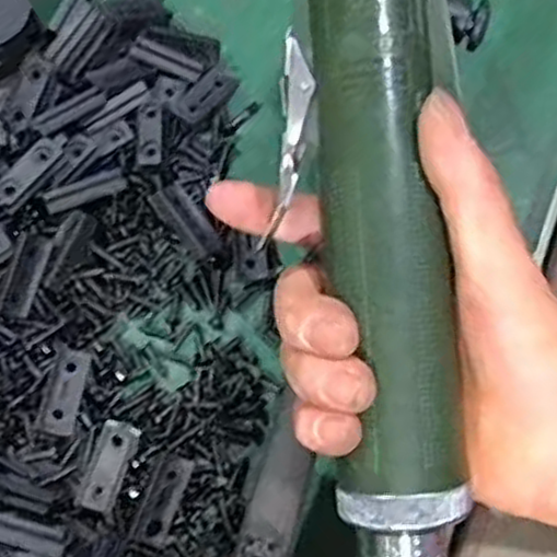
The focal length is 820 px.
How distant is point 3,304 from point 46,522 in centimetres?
9.0

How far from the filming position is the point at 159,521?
313mm

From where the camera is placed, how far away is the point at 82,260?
0.349m

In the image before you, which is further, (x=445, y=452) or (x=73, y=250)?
(x=73, y=250)

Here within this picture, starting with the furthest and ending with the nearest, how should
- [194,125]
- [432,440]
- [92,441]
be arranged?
[194,125], [92,441], [432,440]

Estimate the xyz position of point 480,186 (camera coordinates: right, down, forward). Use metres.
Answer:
(0.061, -0.028, 0.245)

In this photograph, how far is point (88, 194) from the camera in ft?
1.157

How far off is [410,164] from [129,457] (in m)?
0.162

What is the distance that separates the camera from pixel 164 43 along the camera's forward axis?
0.387 meters

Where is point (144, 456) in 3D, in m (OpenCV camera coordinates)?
(-0.053, 0.071, 0.329)

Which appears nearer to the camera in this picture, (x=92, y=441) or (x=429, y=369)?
(x=429, y=369)

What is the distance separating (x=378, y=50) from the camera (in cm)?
25.2

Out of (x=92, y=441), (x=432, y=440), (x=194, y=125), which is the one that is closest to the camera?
(x=432, y=440)

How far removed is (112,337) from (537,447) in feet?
0.589

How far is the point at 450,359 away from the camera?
0.256 m

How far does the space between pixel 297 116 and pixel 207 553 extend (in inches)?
6.76

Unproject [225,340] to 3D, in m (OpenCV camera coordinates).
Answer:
(-0.022, 0.027, 0.350)

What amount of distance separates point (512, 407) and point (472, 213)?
2.43 inches

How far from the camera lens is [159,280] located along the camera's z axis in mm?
356

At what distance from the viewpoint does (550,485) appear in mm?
261

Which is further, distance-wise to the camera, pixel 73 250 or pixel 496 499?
pixel 73 250

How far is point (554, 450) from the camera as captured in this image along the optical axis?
25.4cm

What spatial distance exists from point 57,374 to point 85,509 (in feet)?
0.176
